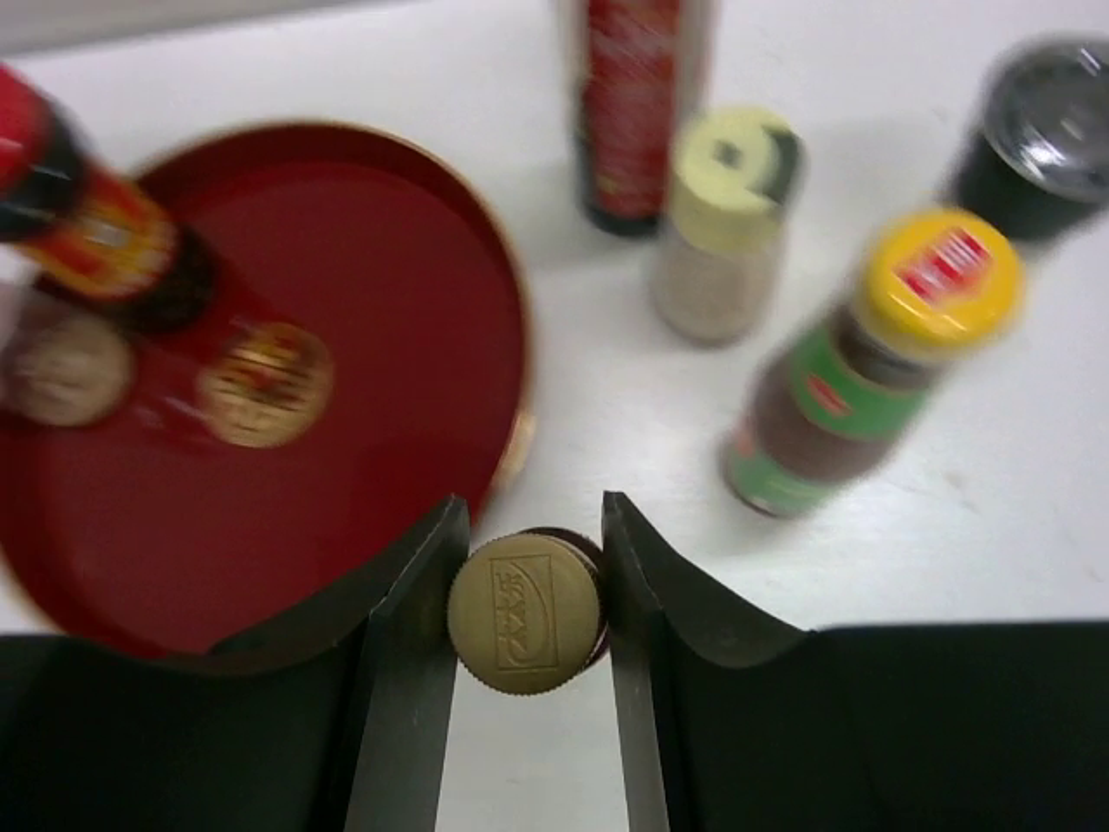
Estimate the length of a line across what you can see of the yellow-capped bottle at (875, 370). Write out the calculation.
True size ~ 3.6 cm
Endpoints: (822, 321), (919, 410)
Size in pixels = sqrt((919 - 822)**2 + (410 - 321)**2) = 132 px
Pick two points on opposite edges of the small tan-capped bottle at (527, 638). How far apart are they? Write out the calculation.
True size ~ 2.8 cm
Endpoints: (518, 534), (533, 695)
Size in pixels = sqrt((533 - 518)**2 + (695 - 534)**2) = 162 px
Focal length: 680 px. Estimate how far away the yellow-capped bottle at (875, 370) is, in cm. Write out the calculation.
Distance = focal length * true size / size in pixels = 680 * 3.6 / 132 = 18.5 cm
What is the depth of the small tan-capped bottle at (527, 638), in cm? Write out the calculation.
Distance = focal length * true size / size in pixels = 680 * 2.8 / 162 = 11.8 cm
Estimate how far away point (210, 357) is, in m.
0.37
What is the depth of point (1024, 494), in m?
0.31
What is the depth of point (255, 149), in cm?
39.5
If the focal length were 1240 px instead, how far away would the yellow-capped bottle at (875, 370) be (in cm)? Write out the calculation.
Distance = focal length * true size / size in pixels = 1240 * 3.6 / 132 = 33.8 cm
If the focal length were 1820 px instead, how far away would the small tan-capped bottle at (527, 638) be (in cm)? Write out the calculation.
Distance = focal length * true size / size in pixels = 1820 * 2.8 / 162 = 31.5 cm
